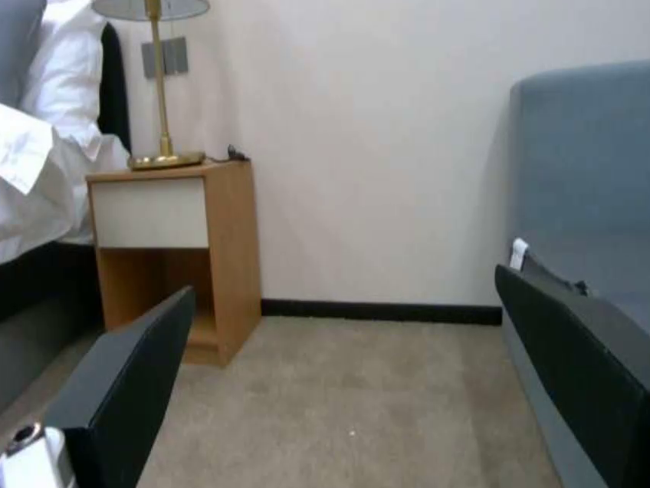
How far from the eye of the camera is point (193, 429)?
2.852 ft

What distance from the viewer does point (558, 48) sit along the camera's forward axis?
1061 mm

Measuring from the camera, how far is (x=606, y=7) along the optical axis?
3.354ft

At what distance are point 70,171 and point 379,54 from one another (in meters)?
0.952

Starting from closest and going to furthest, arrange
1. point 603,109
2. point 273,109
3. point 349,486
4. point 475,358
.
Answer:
point 349,486, point 603,109, point 475,358, point 273,109

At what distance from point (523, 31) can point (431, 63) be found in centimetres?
25.6

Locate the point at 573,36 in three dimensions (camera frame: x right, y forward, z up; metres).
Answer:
(0.687, 1.048, 0.430)

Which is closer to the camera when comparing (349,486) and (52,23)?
(349,486)

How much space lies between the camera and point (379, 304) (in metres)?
1.295

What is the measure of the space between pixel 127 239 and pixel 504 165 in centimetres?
111.8

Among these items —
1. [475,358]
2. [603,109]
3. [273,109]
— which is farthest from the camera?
[273,109]

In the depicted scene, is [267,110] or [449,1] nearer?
[449,1]

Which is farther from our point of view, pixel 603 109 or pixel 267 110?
pixel 267 110

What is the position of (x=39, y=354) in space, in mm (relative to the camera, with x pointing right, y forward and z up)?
(-842, 1084, -245)

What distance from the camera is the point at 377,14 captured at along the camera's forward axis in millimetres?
1145

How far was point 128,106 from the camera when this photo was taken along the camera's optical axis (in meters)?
1.359

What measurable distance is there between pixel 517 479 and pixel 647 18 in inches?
38.06

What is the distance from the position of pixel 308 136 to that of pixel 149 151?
1.985ft

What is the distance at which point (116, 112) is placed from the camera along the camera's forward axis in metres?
1.319

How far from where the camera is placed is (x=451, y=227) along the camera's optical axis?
1.204 metres

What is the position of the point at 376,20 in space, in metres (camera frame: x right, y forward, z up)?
(0.157, 1.148, 0.510)

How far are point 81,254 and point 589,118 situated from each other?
4.690ft

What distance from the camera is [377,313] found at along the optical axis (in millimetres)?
1301
